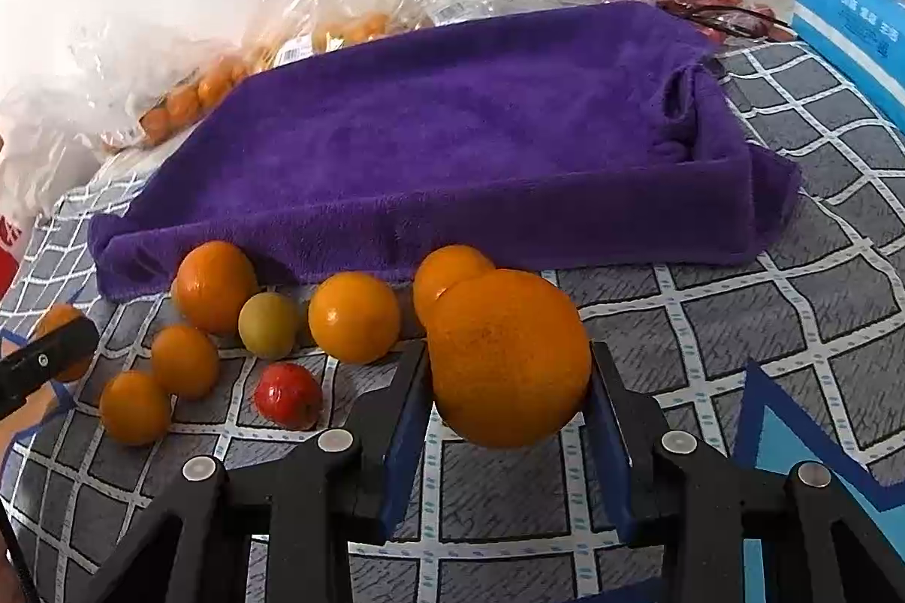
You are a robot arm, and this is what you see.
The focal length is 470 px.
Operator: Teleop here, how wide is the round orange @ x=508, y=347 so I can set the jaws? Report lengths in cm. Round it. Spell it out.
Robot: Three centimetres
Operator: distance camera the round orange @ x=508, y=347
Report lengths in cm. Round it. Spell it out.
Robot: Nine centimetres
